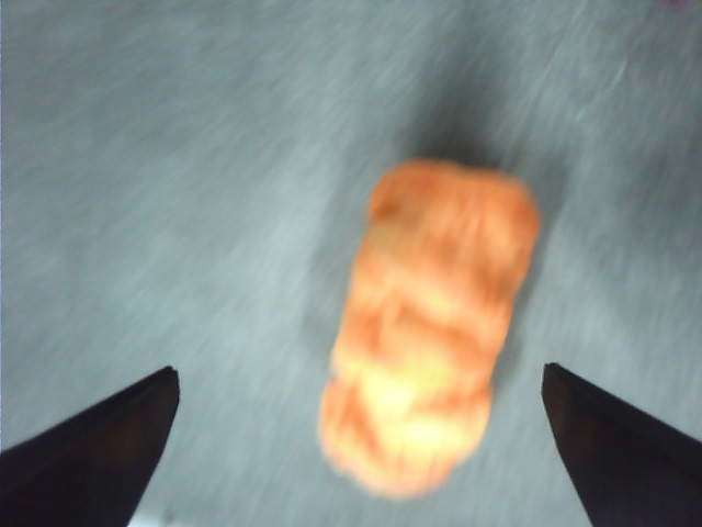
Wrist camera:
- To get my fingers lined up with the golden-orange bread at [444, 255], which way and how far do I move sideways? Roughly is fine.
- Right 3 cm.
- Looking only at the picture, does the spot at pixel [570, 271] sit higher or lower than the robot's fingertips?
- Higher.
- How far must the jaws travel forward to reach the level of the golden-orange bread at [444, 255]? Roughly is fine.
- Approx. 4 cm.
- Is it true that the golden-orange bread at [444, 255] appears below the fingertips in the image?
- No.
